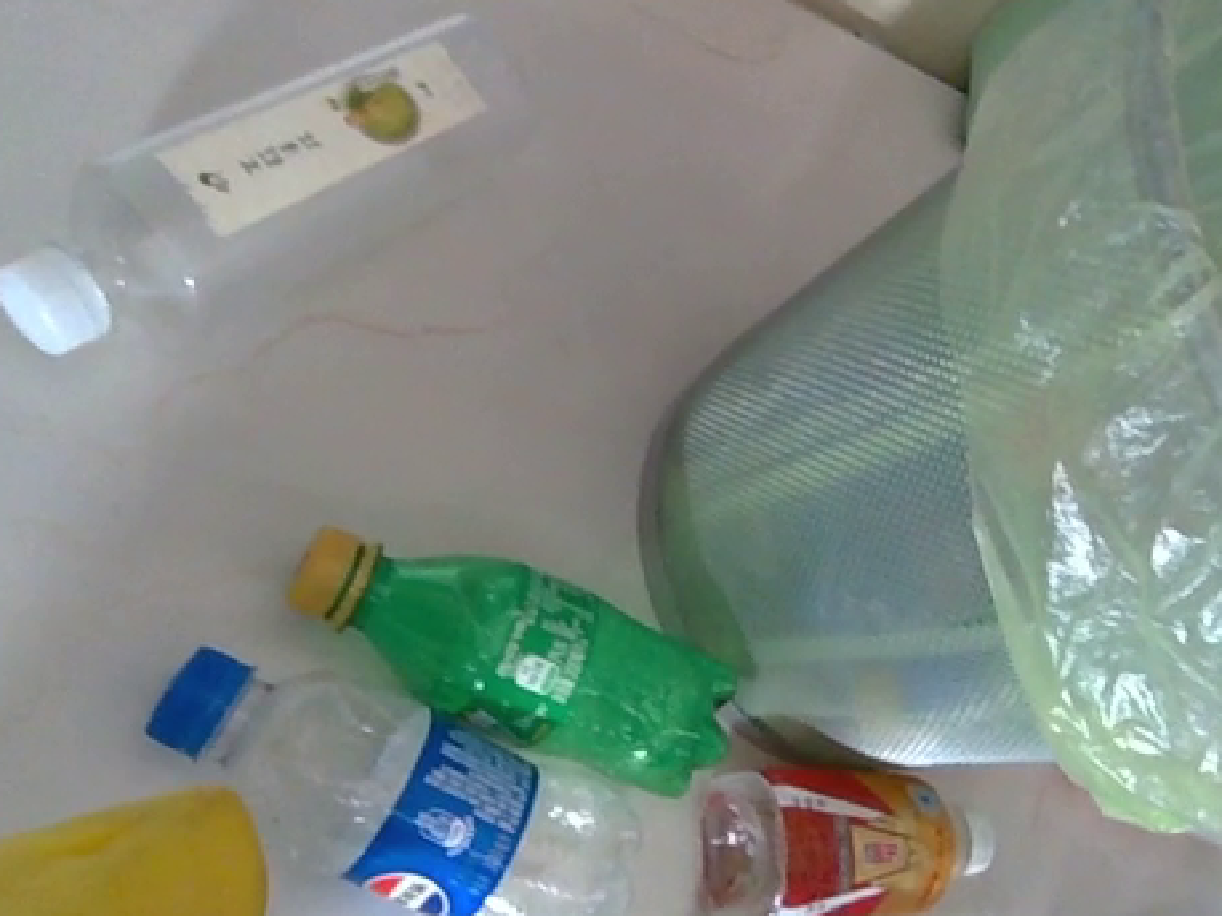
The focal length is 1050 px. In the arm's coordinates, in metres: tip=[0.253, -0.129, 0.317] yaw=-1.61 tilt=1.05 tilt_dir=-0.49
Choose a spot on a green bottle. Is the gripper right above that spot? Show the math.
Green bottle: pixel (515, 651)
Where the gripper would land: (168, 912)
Gap right in the picture ~ 0.078 m
Gap up in the picture ~ 0.079 m
Picture right, in the arm's axes = (cos(yaw), sin(yaw)) = (cos(-1.61), sin(-1.61)) = (-0.039, -0.999)
Picture up, in the arm's axes = (-sin(yaw), cos(yaw)) = (0.999, -0.039)
Move = gap right * picture right + gap up * picture up = 0.078 * (-0.039, -0.999) + 0.079 * (0.999, -0.039) = (0.076, -0.081) m
Target = tip + move = (0.253, -0.129) + (0.076, -0.081) = (0.329, -0.210) m
Length of the move = sqrt(0.076**2 + (-0.081)**2) = 0.111 m
Lined up (within 0.02 m)? 0.111 >= 0.02, so no
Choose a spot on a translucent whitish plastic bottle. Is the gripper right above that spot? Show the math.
Translucent whitish plastic bottle: pixel (384, 794)
Where the gripper would land: (168, 912)
Gap right in the picture ~ 0.044 m
Gap up in the picture ~ 0.032 m
Picture right, in the arm's axes = (cos(yaw), sin(yaw)) = (cos(-1.61), sin(-1.61)) = (-0.039, -0.999)
Picture up, in the arm's axes = (-sin(yaw), cos(yaw)) = (0.999, -0.039)
Move = gap right * picture right + gap up * picture up = 0.044 * (-0.039, -0.999) + 0.032 * (0.999, -0.039) = (0.030, -0.045) m
Target = tip + move = (0.253, -0.129) + (0.030, -0.045) = (0.283, -0.174) m
Length of the move = sqrt(0.030**2 + (-0.045)**2) = 0.054 m
Lined up (within 0.02 m)? 0.054 >= 0.02, so no
